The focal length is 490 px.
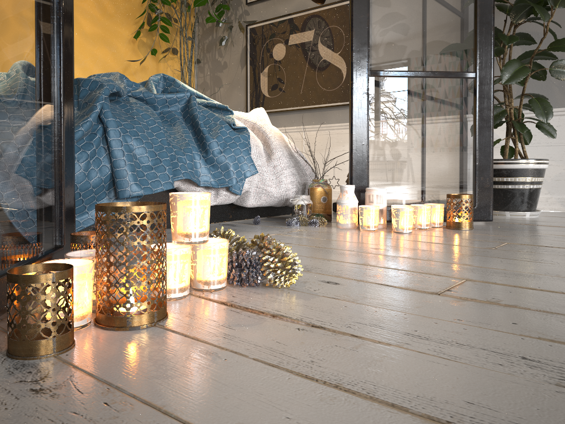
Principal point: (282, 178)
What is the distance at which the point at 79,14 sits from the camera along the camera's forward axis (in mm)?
3912

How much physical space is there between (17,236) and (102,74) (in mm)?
1272

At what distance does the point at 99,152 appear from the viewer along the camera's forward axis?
162cm

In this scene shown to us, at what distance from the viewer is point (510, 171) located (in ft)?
8.02

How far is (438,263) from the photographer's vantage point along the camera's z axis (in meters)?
1.26

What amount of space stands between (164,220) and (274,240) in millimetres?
294

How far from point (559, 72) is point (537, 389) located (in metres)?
2.25

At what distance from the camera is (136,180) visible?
1.65 meters

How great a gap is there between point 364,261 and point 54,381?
0.87 m

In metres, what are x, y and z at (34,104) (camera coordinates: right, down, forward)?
(-0.47, -0.14, 0.92)

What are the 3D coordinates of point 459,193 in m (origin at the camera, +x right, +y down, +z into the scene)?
(0.79, 0.07, 2.17)

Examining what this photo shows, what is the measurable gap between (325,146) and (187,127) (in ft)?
6.54

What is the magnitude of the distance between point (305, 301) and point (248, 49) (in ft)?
12.3

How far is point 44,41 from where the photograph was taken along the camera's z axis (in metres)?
0.98

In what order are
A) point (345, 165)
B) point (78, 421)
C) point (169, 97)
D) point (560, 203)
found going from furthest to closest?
1. point (345, 165)
2. point (560, 203)
3. point (169, 97)
4. point (78, 421)

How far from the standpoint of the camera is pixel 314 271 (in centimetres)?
116

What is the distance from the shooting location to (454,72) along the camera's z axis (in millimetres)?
2147

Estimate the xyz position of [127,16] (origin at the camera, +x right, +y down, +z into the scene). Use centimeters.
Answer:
(-135, -141, 425)

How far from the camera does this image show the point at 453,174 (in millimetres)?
2162

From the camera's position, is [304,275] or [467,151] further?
[467,151]

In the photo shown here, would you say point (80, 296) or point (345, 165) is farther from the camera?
point (345, 165)

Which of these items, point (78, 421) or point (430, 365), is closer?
point (78, 421)

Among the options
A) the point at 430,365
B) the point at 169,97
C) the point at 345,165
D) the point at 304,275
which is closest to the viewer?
the point at 430,365
